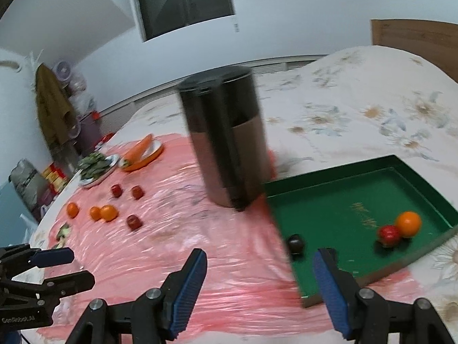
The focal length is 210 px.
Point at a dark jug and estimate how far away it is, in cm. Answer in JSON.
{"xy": [219, 99], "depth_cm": 22.3}
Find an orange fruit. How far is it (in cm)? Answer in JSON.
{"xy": [408, 223], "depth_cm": 24.3}
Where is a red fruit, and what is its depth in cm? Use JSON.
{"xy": [387, 235], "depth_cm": 24.4}
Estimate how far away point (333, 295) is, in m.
0.081
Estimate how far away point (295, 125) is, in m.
0.601
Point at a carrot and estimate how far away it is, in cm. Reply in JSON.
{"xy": [134, 155], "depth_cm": 57.3}
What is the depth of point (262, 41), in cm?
158.7
